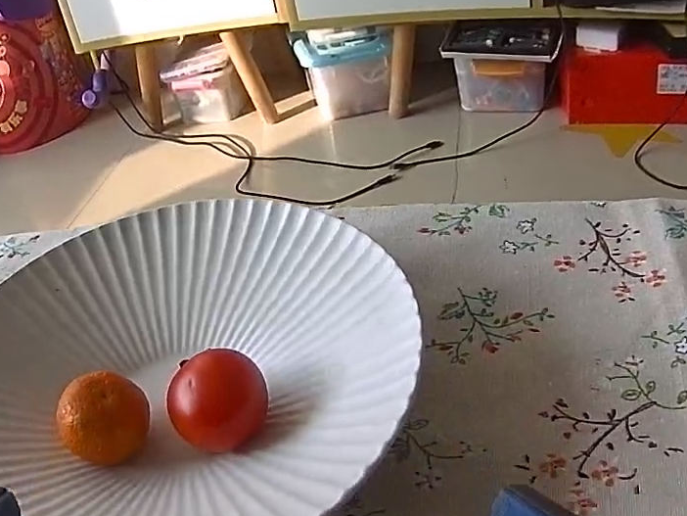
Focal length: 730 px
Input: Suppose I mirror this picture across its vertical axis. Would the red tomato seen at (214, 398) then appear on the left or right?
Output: right
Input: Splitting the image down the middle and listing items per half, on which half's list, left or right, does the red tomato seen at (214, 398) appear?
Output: left
